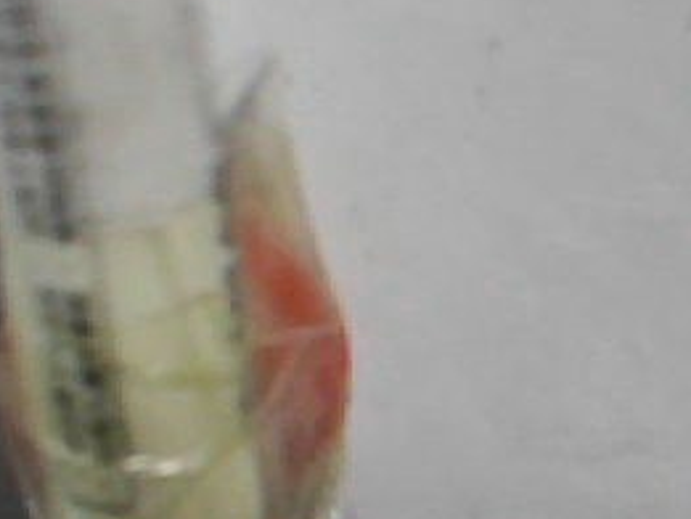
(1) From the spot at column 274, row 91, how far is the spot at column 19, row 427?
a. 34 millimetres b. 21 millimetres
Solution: a
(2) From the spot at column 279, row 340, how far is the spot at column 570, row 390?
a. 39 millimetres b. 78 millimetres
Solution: a
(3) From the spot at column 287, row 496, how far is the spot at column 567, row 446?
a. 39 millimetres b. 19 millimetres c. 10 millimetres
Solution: a
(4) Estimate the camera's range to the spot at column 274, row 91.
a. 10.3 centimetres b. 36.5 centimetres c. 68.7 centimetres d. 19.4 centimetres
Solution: a
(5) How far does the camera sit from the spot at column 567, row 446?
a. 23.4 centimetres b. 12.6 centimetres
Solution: b
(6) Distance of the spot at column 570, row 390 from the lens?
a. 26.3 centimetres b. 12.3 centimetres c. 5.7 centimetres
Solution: b
